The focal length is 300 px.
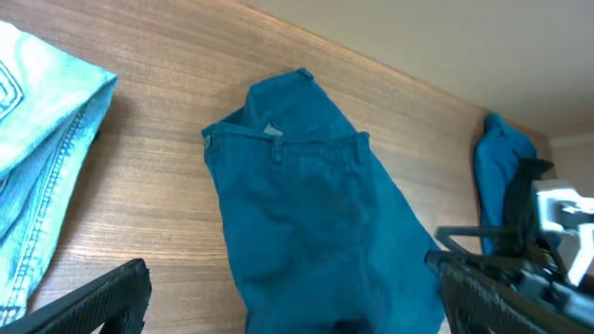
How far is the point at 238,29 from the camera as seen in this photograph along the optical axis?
44.3 centimetres

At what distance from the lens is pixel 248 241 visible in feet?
1.211

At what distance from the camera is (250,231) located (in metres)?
0.374

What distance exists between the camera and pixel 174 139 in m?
0.361

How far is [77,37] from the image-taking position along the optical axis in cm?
33.4

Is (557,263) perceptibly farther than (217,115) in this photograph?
No

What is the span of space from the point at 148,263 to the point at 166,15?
311mm

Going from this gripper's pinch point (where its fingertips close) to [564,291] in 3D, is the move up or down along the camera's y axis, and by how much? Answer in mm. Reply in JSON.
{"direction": "down", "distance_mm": 63}

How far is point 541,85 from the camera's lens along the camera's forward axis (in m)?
0.639

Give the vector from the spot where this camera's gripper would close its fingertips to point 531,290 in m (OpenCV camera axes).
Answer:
(0.188, 0.064, 0.143)

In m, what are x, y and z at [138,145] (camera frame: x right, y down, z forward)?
(-0.180, -0.026, 0.340)

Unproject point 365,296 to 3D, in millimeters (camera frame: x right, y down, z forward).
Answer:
(94, 180, 420)

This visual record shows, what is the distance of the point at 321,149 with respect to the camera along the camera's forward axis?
1.478ft

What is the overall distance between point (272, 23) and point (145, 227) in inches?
13.95

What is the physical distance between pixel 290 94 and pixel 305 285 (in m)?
0.271

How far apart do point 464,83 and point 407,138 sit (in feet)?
0.683

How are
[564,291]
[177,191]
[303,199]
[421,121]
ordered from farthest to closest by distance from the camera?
[421,121] > [303,199] > [177,191] > [564,291]

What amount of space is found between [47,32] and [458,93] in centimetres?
73.1

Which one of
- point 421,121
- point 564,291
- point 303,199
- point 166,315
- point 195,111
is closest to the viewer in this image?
point 564,291

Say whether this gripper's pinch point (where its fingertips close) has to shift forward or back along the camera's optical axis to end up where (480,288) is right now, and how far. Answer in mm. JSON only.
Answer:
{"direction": "back", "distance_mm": 20}

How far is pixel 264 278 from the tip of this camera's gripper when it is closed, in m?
0.296

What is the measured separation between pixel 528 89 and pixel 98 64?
2.634 feet

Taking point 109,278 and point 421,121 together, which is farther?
point 421,121

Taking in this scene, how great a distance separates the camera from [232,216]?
36.6 centimetres

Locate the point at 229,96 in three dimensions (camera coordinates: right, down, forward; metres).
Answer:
(-0.093, -0.098, 0.411)

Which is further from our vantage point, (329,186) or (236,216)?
(329,186)

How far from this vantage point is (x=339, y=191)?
45.4 centimetres
